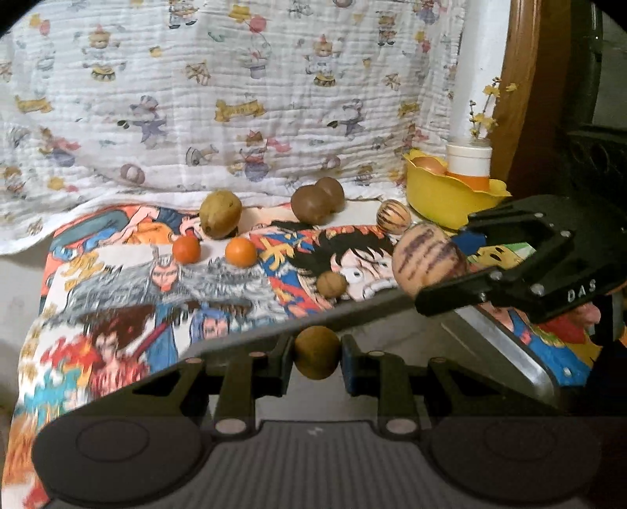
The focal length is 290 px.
Along the camera's depth axis, is the small round brown fruit at column 316, row 352 closer or farther than the striped fruit at column 394, row 216? Answer in JSON.
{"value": "closer"}

one word, left or right: which side of the cartoon-print cloth at column 129, row 298 is the yellow plastic bowl at column 443, row 198 on in the picture? Answer in JSON.
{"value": "right"}

Up or down: where is the yellow plastic bowl at column 443, row 198 in the image relative to the small brown nut-like fruit at column 331, row 284? Answer in JSON.
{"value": "up"}

I need the yellow plastic bowl at column 443, row 198 at the small brown nut-like fruit at column 331, row 284. Do I move it left or right in the picture? Answer in JSON.
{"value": "left"}

Say whether the yellow-green pear-like fruit at column 220, row 213 appears up or down from the small round brown fruit at column 316, row 352 in the image. Answer in JSON.
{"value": "up"}

To get the yellow-green pear-like fruit at column 220, row 213 over to the small brown nut-like fruit at column 331, row 284, would it have to go right or left in the image? Answer in JSON.
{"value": "right"}

What is the depth of the yellow plastic bowl at column 443, row 198 relative to the small brown nut-like fruit at column 331, row 284, as seen from the camera: farther or closer? Answer in JSON.
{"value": "farther"}

